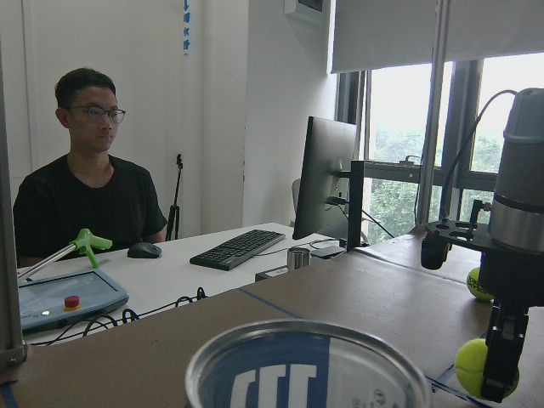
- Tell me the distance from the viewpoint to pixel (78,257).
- 1.21m
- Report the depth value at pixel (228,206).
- 2.53m
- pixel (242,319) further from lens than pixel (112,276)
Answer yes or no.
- No
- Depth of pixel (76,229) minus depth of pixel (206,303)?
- 0.53m
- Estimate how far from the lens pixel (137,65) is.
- 2.50m
